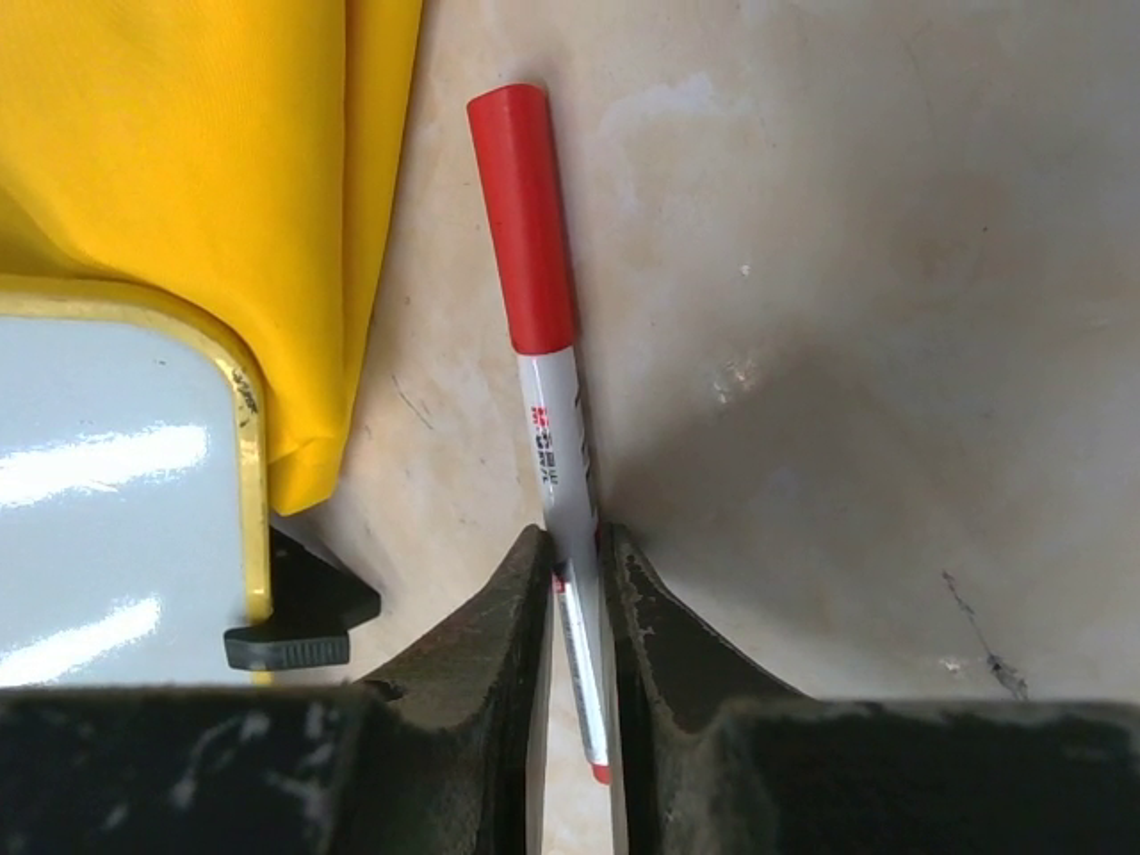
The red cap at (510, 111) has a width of 0.5 inches.
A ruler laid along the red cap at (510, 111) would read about 1.6 inches.
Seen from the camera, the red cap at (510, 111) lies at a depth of 4.6 inches.
